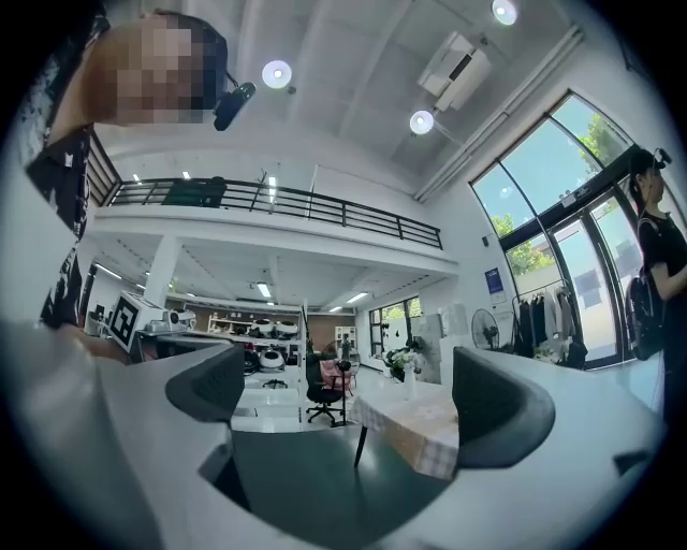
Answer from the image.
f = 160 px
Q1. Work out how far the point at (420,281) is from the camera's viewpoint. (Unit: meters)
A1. 4.69

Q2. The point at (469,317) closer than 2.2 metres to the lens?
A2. no

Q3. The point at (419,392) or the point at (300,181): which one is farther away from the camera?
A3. point at (300,181)

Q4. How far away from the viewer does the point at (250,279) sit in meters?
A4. 4.25

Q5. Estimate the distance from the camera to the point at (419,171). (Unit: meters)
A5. 4.70

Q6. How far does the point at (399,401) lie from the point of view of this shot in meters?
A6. 0.98

